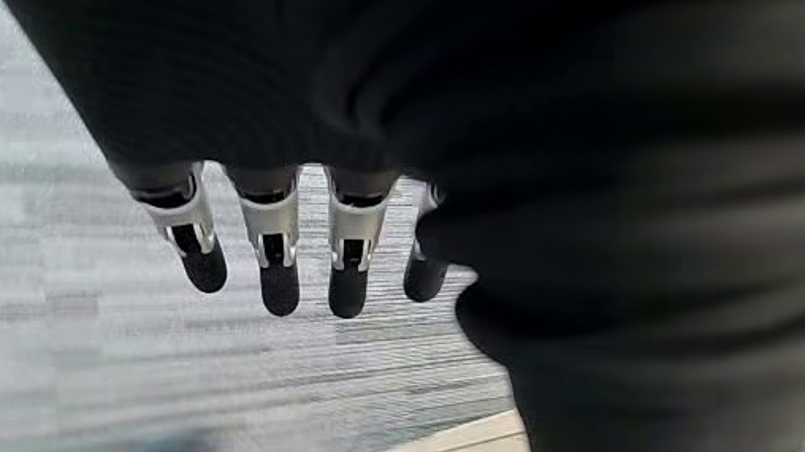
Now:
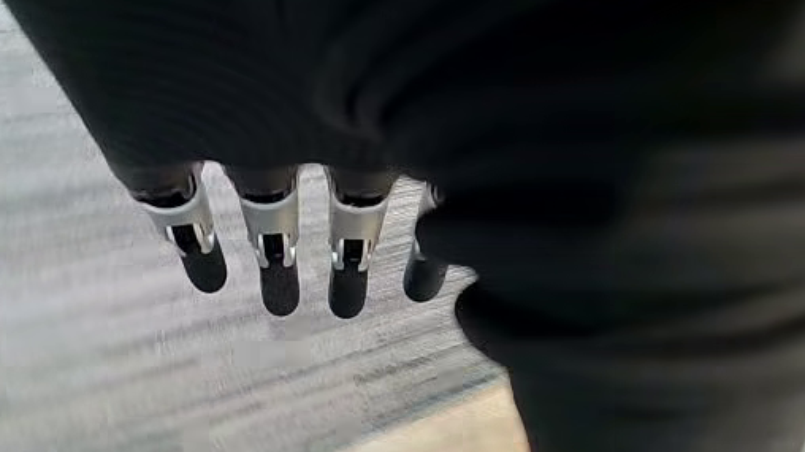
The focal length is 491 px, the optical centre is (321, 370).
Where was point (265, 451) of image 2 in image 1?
[322, 440]
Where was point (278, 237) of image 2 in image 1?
on the gripper
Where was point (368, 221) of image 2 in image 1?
on the gripper
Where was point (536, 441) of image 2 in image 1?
on the gripper
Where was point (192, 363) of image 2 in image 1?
[269, 348]
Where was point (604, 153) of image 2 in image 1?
on the gripper
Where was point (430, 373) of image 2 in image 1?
[480, 396]
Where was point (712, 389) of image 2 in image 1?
on the gripper
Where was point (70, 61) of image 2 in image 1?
on the gripper
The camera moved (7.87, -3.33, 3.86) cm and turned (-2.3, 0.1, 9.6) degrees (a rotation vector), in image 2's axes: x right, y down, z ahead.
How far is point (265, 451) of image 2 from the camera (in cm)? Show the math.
In image 1: (322, 440)
Lens distortion: small
Without the rotation = (322, 440) rotated by (2.3, -0.1, -9.6) degrees = (331, 419)
Shift in x = 331 - 265 = 66 px
Pixels from centre = 331 - 321 = 10 px
Depth = (focal length * move right - pixels from centre * move ahead) / shift = (491 * 7.87 - 10 * 3.86) / 66 = (3864.17 - 38.6) / 66 = 3825.57 / 66 = 58.0 cm
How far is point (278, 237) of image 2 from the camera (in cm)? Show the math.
In image 1: it moves with the camera, so can't triangulate
Depth ≈ 16.2 cm
